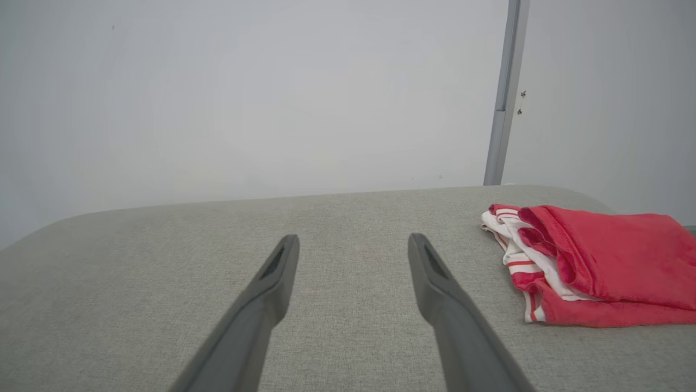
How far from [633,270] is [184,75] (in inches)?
30.00

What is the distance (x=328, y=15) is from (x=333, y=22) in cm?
1.4

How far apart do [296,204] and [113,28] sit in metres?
0.53

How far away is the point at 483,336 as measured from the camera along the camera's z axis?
67 mm

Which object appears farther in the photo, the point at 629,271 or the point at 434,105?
the point at 434,105

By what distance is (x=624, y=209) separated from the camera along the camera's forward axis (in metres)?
0.72

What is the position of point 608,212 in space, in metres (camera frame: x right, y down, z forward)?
(0.371, -0.007, 0.370)

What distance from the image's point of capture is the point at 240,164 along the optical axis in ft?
2.13

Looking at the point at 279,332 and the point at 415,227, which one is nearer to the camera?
the point at 279,332

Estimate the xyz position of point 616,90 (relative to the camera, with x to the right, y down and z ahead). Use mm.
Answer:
(617, -290, 586)

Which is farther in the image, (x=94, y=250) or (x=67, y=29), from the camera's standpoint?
(x=67, y=29)

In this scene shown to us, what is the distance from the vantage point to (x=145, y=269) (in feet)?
1.07

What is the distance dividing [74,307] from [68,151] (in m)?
0.60

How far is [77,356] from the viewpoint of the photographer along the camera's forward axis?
0.767 ft

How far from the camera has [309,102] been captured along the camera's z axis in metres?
0.58

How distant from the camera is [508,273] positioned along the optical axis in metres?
0.27

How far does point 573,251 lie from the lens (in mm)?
230

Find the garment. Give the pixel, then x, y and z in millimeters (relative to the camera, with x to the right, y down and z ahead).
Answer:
(597, 261), at (215, 38, 224)
